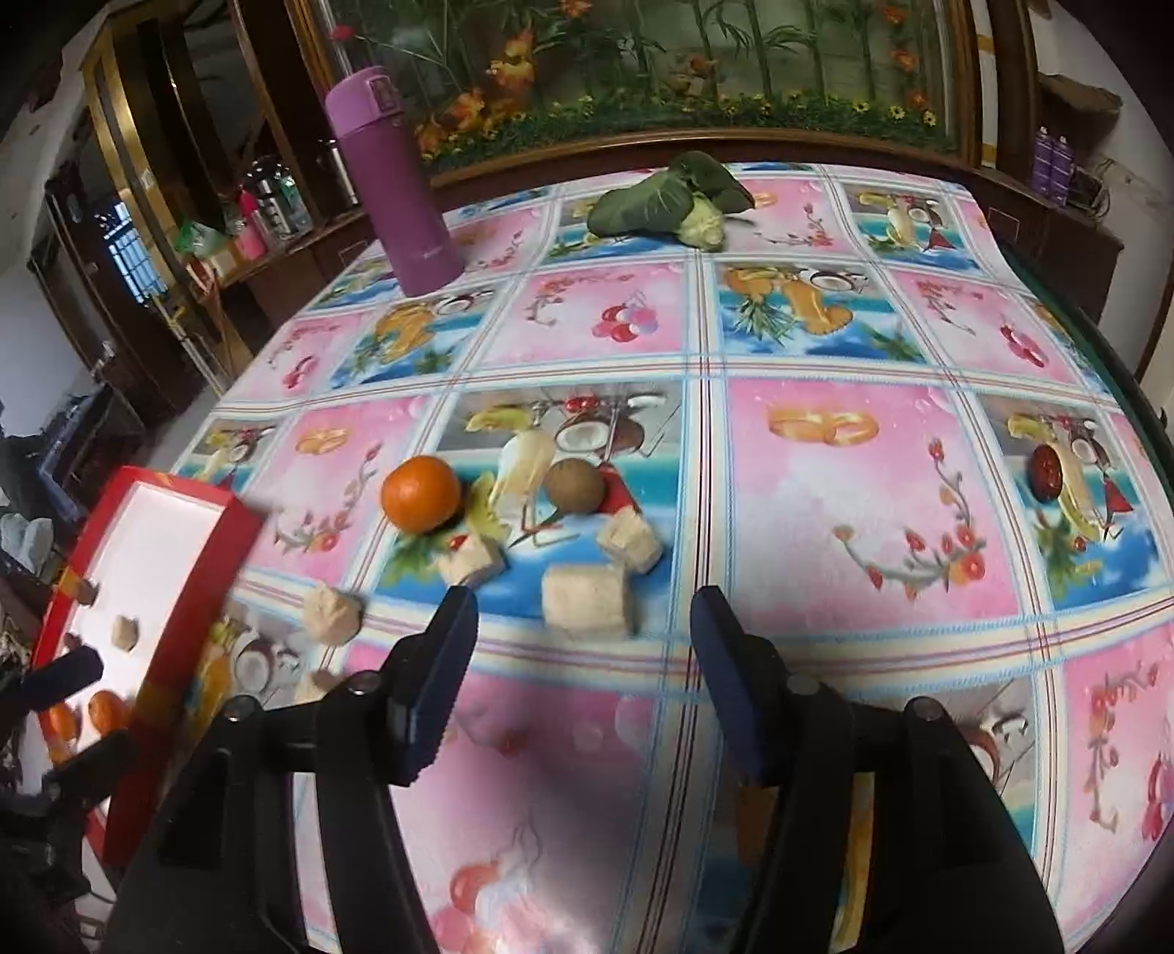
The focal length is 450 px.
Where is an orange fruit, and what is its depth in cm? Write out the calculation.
Position in the image: (422, 492)
Edges: (399, 466), (443, 524)
Apparent size = sqrt((443 - 399)**2 + (524 - 466)**2) = 73 px
Real size ~ 3.0 cm
Depth = focal length * real size / apparent size = 450 * 3.0 / 73 = 18.5 cm
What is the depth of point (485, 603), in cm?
16.5
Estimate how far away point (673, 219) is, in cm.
31.1
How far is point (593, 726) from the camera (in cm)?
12.9
